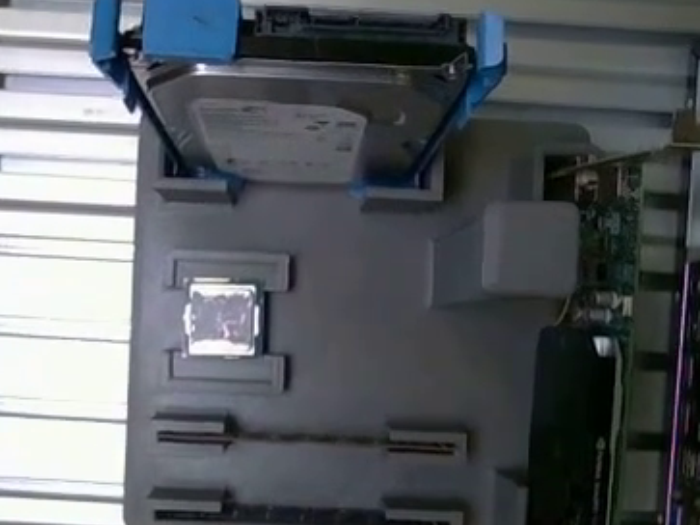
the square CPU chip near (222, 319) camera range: 14in
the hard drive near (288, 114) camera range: 10in
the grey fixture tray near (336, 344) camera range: 14in
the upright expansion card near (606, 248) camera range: 12in
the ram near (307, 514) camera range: 14in
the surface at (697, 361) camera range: 14in
